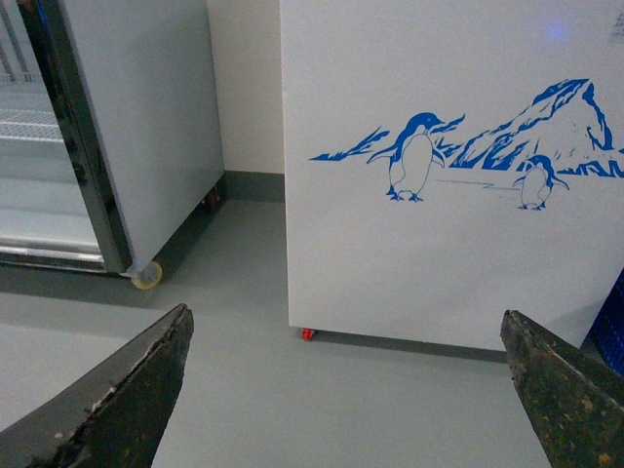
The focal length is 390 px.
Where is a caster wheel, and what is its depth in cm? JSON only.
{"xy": [150, 277], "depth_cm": 90.4}
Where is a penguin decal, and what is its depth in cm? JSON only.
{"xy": [412, 153], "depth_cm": 51.2}
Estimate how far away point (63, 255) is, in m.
0.800
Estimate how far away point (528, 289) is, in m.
0.587
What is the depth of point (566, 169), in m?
0.487
